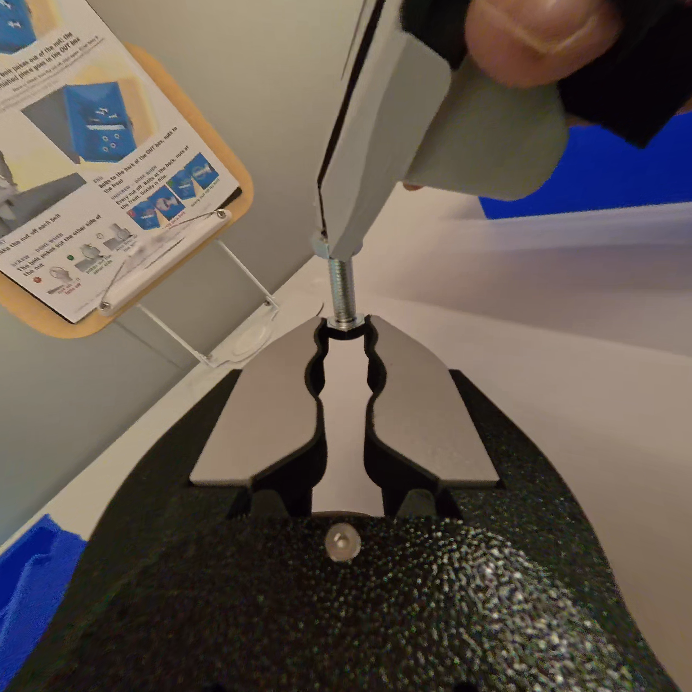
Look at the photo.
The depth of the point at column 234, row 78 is 45.9 cm.
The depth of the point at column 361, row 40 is 8.7 cm.
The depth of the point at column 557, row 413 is 16.6 cm.
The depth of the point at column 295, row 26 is 48.9 cm.
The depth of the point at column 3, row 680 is 11.2 cm.
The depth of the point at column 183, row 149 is 37.5 cm.
